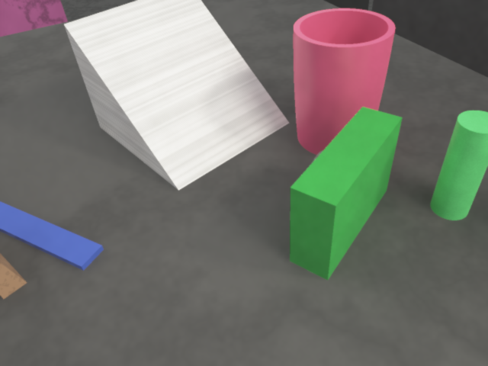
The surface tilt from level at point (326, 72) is 89°.
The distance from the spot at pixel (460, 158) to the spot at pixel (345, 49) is 10.4 centimeters.
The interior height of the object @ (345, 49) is 9.3 centimeters.
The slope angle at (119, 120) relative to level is 90°.
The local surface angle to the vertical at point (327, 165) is 90°.
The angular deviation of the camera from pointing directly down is 49°.
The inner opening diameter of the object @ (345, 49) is 6.5 centimeters.
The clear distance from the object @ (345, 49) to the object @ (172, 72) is 1.3 centimeters.
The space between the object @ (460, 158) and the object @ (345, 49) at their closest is 6.8 centimeters.
